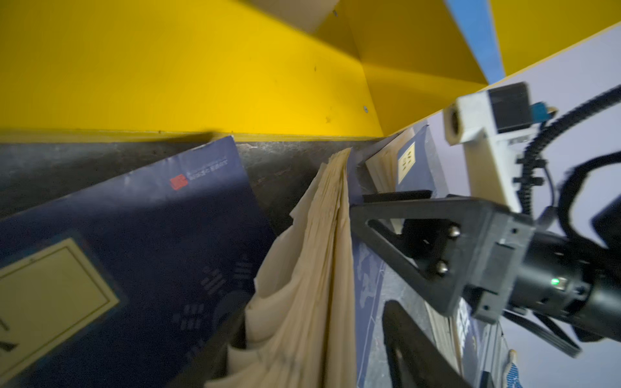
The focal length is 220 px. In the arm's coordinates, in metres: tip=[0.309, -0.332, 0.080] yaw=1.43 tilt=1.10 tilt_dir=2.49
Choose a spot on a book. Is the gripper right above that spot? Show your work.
Book: pixel (130, 263)
Spot straight below the gripper: (312, 317)
Gap right in the image ≈ -0.062 m
Gap up in the image ≈ 0.019 m
Image right, in the arm's axes = (cos(yaw), sin(yaw)) = (cos(1.43), sin(1.43)) = (0.140, 0.990)
Image up, in the arm's axes = (-sin(yaw), cos(yaw)) = (-0.990, 0.140)
Move = gap right * image right + gap up * image up = -0.062 * (0.140, 0.990) + 0.019 * (-0.990, 0.140) = (-0.027, -0.059) m
Target = tip + move = (0.309, -0.332) + (-0.027, -0.059) = (0.282, -0.391) m
Distance to move = sqrt((-0.027)^2 + (-0.059)^2) = 0.065 m
Lined up (within 0.02 m)? 0.065 >= 0.02, so no
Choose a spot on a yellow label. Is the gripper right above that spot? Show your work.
Yellow label: pixel (57, 294)
Spot straight below the gripper: (312, 317)
Gap right in the image ≈ -0.080 m
Gap up in the image ≈ 0.009 m
Image right, in the arm's axes = (cos(yaw), sin(yaw)) = (cos(1.43), sin(1.43)) = (0.140, 0.990)
Image up, in the arm's axes = (-sin(yaw), cos(yaw)) = (-0.990, 0.140)
Move = gap right * image right + gap up * image up = -0.080 * (0.140, 0.990) + 0.009 * (-0.990, 0.140) = (-0.020, -0.078) m
Target = tip + move = (0.309, -0.332) + (-0.020, -0.078) = (0.289, -0.410) m
Distance to move = sqrt((-0.020)^2 + (-0.078)^2) = 0.081 m
Lined up (within 0.02 m)? 0.081 >= 0.02, so no
